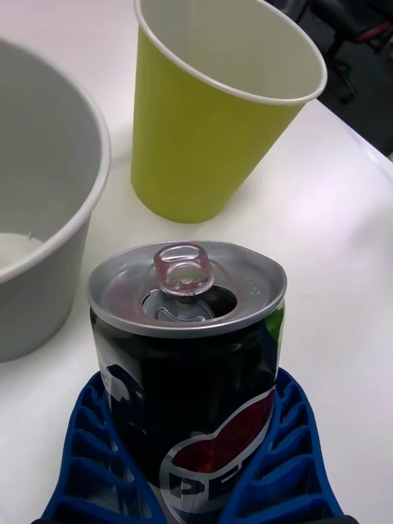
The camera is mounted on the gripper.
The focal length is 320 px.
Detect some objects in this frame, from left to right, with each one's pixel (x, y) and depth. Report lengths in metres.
gray cup: [55, 155]; 0.287 m
yellow-green paper cup: [219, 82]; 0.446 m
black office chair: [354, 21]; 1.957 m

